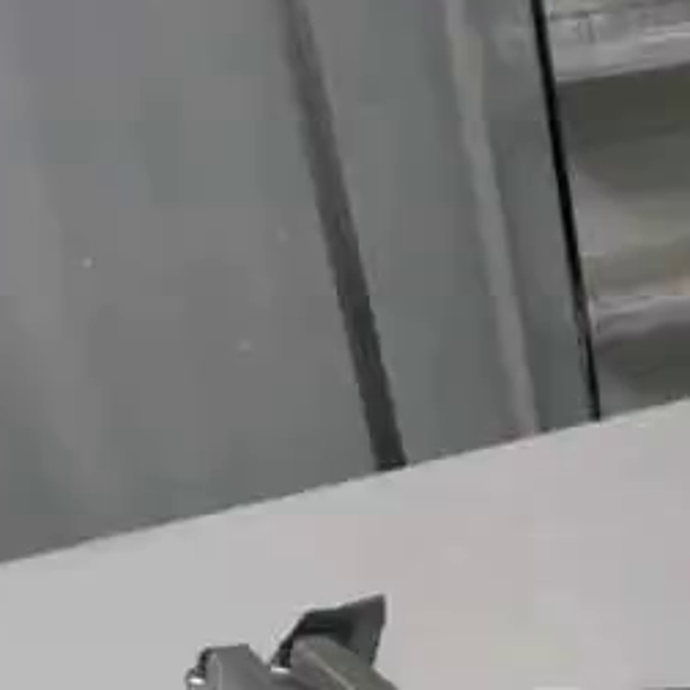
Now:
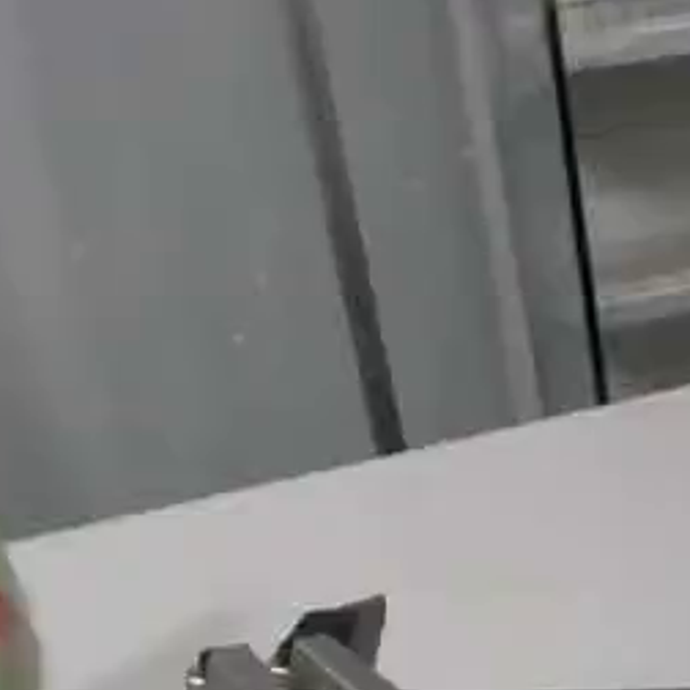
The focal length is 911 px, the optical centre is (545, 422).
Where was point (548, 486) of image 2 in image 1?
[530, 508]
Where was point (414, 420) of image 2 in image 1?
[413, 435]
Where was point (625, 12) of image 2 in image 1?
[621, 22]
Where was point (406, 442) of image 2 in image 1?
[406, 457]
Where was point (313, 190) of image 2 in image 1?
[309, 203]
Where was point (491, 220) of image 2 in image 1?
[487, 231]
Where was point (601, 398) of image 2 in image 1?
[595, 411]
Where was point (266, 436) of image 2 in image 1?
[265, 449]
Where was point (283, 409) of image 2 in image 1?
[281, 422]
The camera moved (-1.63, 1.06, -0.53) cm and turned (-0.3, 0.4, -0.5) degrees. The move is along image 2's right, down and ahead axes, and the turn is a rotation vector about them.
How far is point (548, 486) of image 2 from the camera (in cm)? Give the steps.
Match in image 1: (530, 508)
Lens distortion: small
Corrected for the turn = (530, 508) rotated by (0.3, -0.4, 0.5) degrees = (523, 503)
Disparity in x = 523 - 548 = -25 px
Pixels from centre = 523 - 545 = -22 px
Depth = (focal length × move right - pixels from centre × move ahead) / disparity = (911 × (-1.63) - (-22) × (-0.53)) / (-25) = (-1484.93 - 11.66) / (-25) = -1496.59 / (-25) = 59.9 cm
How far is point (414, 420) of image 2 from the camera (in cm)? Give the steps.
Match in image 1: (413, 435)
Lens distortion: small
Corrected for the turn = (413, 435) rotated by (0.3, -0.4, 0.5) degrees = (406, 429)
Disparity in y = 429 - 420 = 9 px, too small to triangulate
Depth by eye ≈ 196.6 cm
